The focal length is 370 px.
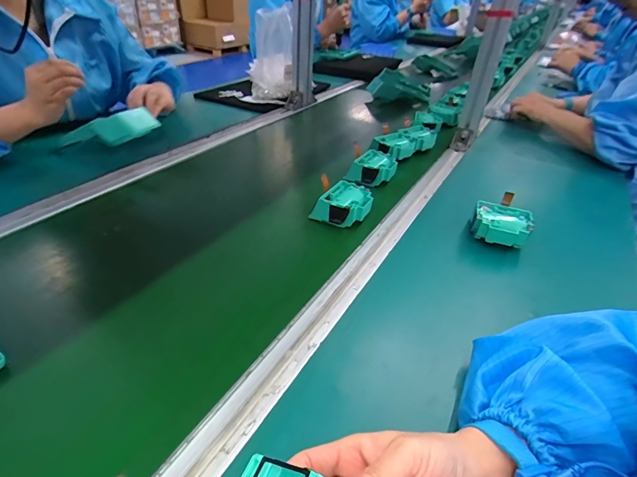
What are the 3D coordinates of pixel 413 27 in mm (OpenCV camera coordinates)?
(647, -1436, 2543)

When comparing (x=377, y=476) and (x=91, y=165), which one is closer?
(x=377, y=476)

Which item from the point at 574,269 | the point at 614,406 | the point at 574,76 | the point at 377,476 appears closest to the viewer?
the point at 377,476

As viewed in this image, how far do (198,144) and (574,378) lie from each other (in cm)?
73.9

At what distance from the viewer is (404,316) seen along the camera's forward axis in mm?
1141

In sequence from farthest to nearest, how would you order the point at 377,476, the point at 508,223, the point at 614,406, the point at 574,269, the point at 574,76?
the point at 574,76 → the point at 574,269 → the point at 508,223 → the point at 614,406 → the point at 377,476

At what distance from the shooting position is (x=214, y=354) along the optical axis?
818mm

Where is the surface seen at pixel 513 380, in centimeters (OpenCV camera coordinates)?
(14.6, 10.6, 27.9)

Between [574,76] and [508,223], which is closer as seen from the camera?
[508,223]

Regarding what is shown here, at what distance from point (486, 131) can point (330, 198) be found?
578mm

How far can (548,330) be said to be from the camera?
1.090 ft

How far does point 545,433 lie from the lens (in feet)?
0.794

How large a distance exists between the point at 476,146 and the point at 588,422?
0.709 meters

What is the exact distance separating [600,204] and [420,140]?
43.1 centimetres

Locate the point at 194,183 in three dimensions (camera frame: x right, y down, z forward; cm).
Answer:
(-25.1, -11.2, 75.8)

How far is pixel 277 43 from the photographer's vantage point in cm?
104.3

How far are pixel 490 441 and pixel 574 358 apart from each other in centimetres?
11.1

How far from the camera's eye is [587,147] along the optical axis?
831 millimetres

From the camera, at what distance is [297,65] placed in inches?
39.64

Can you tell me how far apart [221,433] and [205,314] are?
54.2 cm

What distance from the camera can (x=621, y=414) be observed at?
0.856ft

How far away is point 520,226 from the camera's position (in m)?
0.509

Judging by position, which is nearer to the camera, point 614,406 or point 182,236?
point 614,406
